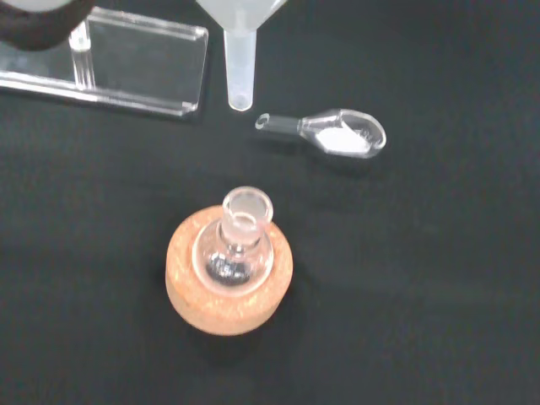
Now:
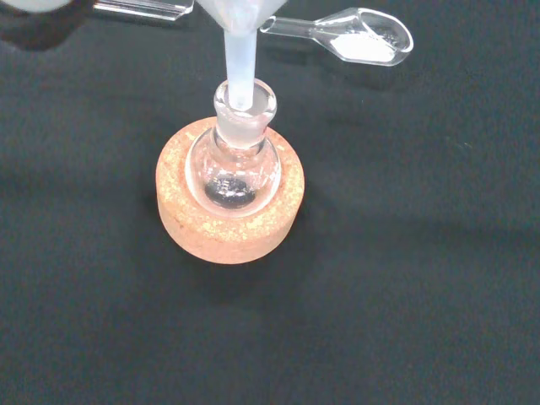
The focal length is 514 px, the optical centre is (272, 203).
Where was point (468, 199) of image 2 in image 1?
[432, 277]
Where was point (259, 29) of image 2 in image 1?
[255, 126]
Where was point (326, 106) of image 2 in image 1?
[311, 192]
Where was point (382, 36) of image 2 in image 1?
[359, 132]
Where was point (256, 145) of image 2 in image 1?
[254, 241]
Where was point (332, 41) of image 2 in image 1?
[316, 136]
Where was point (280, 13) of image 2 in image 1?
[272, 108]
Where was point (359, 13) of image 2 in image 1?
[341, 114]
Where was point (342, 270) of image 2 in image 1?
[324, 341]
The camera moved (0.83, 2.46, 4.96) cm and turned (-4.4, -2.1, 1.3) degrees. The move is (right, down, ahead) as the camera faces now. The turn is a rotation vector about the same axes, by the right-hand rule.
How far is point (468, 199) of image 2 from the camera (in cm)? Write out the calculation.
Match in image 1: (432, 277)
Lens distortion: small
Corrected for the turn = (432, 277) rotated by (4.4, 2.1, -1.3) degrees = (453, 234)
Parallax in y = 234 - 199 = 35 px
Pixels from centre = 234 - 203 = 31 px
Depth = (focal length * move down - pixels from centre * move ahead) / parallax = (514 * 2.46 - 31 * 4.96) / 35 = (1264.44 - 153.76) / 35 = 1110.68 / 35 = 31.7 cm
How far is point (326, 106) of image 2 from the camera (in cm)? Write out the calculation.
Match in image 1: (311, 192)
Lens distortion: small
Corrected for the turn = (311, 192) rotated by (4.4, 2.1, -1.3) degrees = (330, 151)
Parallax in y = 151 - 106 = 45 px
Pixels from centre = 151 - 203 = -52 px
Depth = (focal length * move down - pixels from centre * move ahead) / parallax = (514 * 2.46 - (-52) * 4.96) / 45 = (1264.44 - (-257.92)) / 45 = 1522.36 / 45 = 33.8 cm
